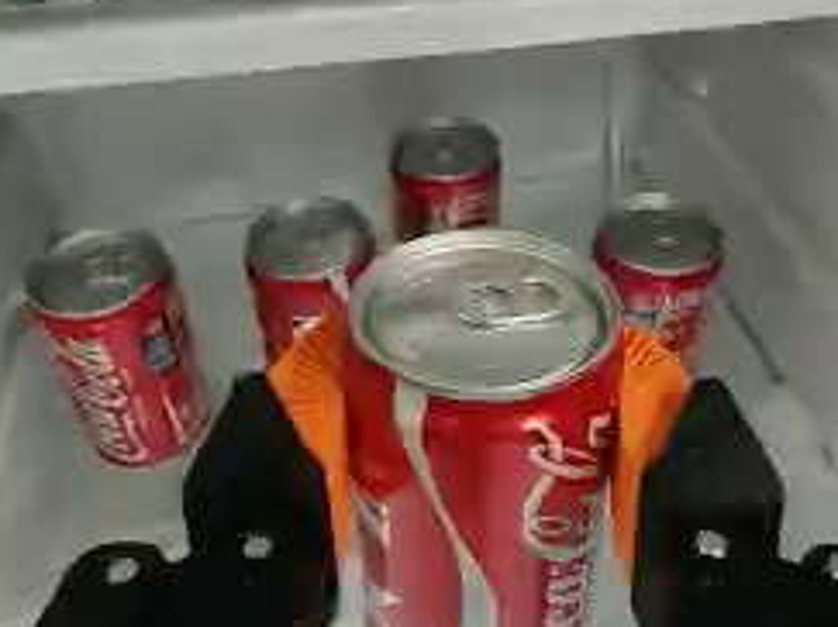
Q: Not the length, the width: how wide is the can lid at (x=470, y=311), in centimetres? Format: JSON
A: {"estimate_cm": 5.1}
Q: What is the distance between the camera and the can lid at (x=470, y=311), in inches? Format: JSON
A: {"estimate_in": 6.3}
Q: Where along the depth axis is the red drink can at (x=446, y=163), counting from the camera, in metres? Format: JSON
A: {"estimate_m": 0.408}
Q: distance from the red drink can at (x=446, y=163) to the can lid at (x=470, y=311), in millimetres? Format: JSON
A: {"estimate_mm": 251}
